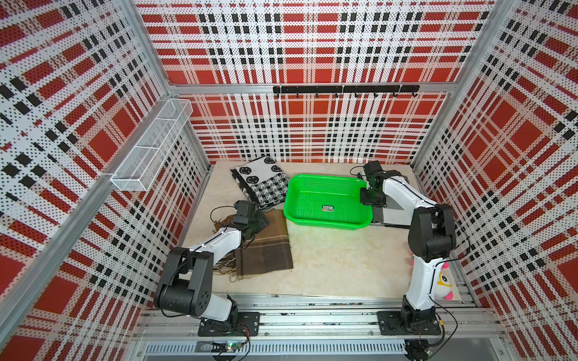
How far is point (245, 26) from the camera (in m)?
0.761
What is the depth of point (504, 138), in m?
0.729
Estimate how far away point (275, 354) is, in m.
0.701
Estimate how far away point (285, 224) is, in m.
0.987
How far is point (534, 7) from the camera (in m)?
0.633
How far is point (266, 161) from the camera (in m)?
1.207
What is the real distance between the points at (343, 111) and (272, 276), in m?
0.785
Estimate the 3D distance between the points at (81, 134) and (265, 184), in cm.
66.5
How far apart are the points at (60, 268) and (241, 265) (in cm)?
48.9
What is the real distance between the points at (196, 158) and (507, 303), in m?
1.420
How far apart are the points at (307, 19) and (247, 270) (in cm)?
91.9
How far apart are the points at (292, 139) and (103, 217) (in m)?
0.818
